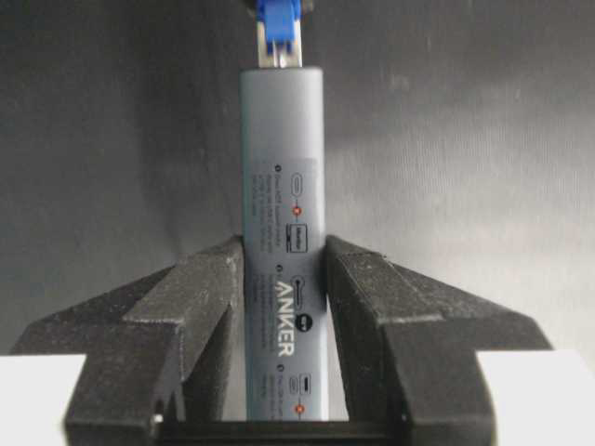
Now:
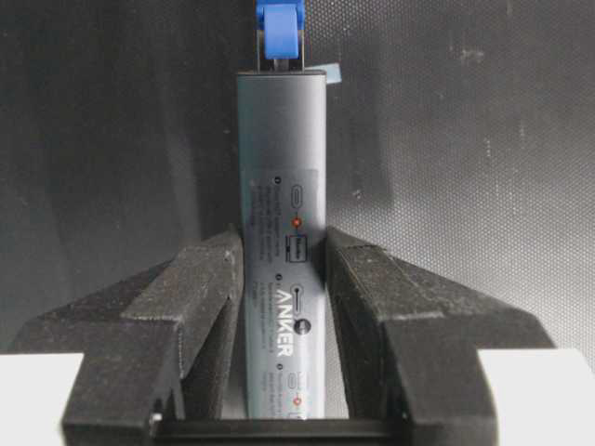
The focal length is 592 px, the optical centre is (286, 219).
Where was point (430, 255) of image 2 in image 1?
hidden
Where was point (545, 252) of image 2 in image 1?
hidden
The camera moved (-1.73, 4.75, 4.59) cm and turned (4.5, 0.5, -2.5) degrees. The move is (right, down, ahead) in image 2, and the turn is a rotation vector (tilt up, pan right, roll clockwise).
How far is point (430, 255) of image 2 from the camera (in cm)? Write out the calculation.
In image 1: hidden, so can't triangulate
Depth ≈ 16.2 cm
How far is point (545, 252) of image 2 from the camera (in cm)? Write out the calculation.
In image 1: hidden, so can't triangulate
Depth ≈ 16.1 cm
